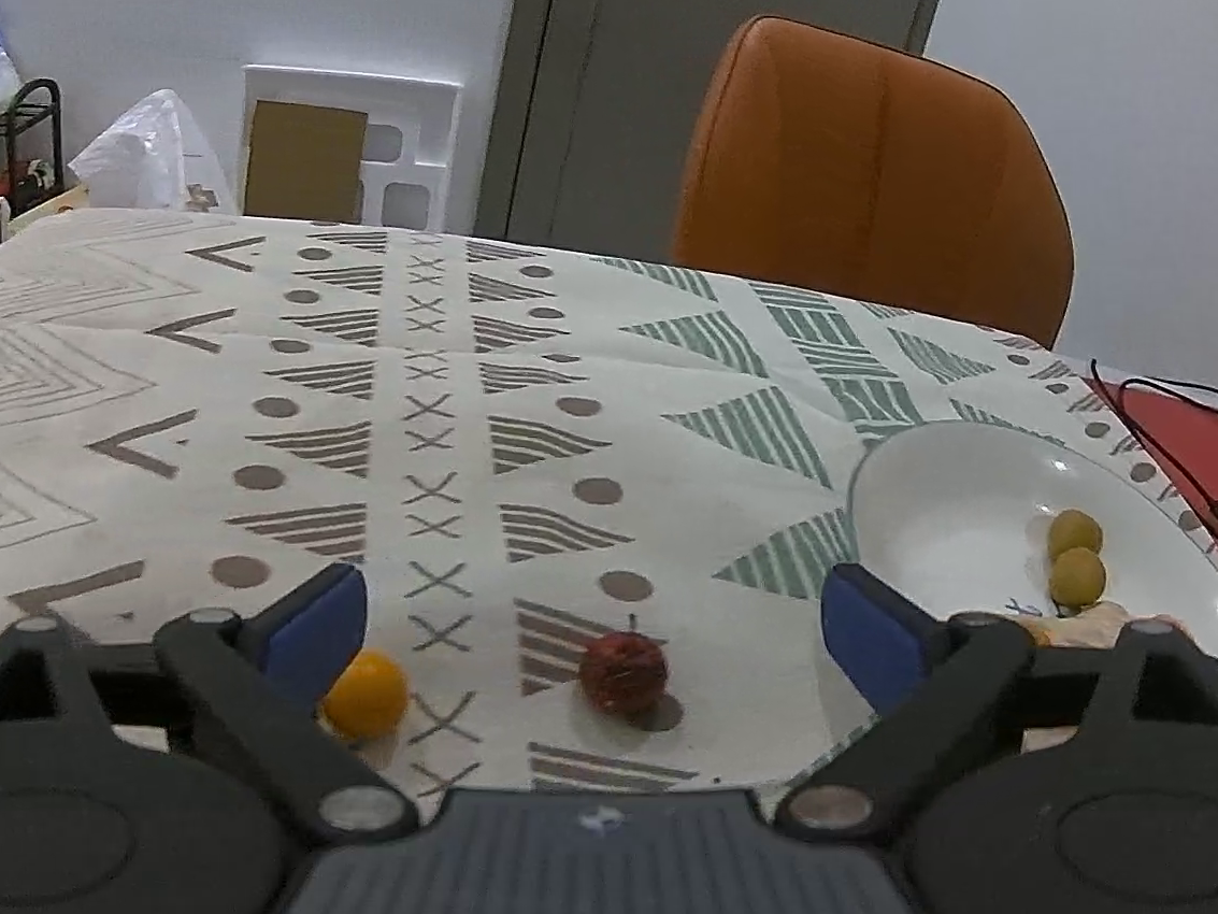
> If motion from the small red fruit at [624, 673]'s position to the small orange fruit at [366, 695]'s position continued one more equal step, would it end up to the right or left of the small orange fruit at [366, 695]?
Left.
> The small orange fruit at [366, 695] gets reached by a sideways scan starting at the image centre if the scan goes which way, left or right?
Left.
